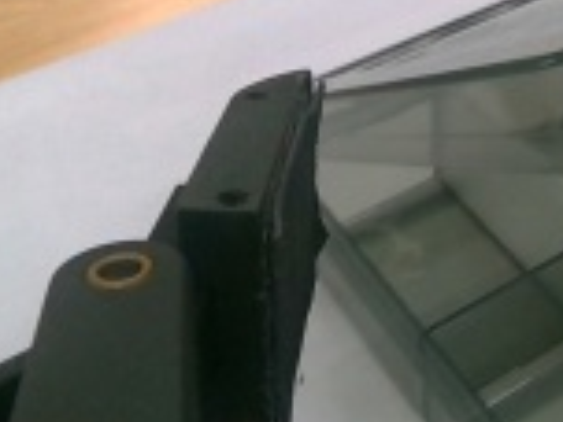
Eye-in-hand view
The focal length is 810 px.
In the real scene, point <146, 349> and point <446, 286> are separated by 16cm, point to point.
The distance between the camera and point <427, 375> comes out to 16cm.
Comparing how far point <224, 357> and point <157, 64> are from the camera, the farther is point <157, 64>.
In this image, point <446, 286> is behind point <98, 342> by roughly 14cm.
Along the camera's viewing axis, point <146, 349> is 7cm out.
The camera depth at point <512, 272> is 21cm.
